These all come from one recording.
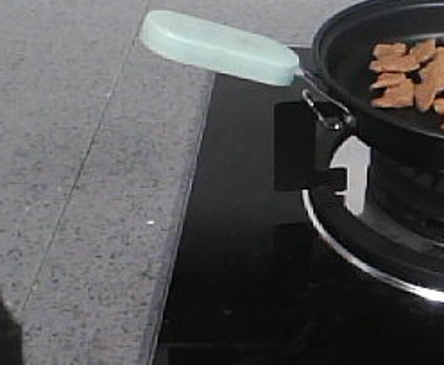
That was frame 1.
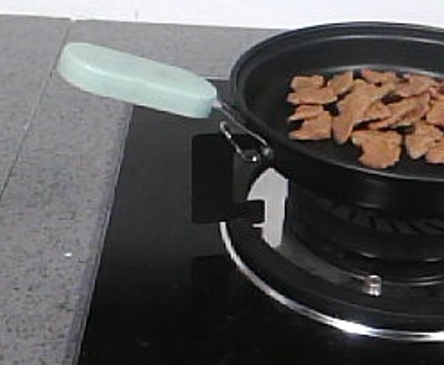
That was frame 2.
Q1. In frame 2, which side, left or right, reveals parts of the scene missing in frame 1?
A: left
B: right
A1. B

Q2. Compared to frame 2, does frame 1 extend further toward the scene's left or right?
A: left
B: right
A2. A

